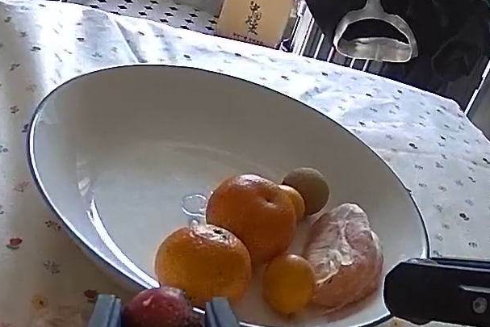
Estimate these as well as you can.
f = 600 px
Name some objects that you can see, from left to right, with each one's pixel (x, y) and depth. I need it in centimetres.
brown round fruit: [205, 262], 23.3 cm
brown round fruit: [254, 208], 26.7 cm
orange tangerine: [289, 282], 25.7 cm
brown round fruit: [313, 188], 31.9 cm

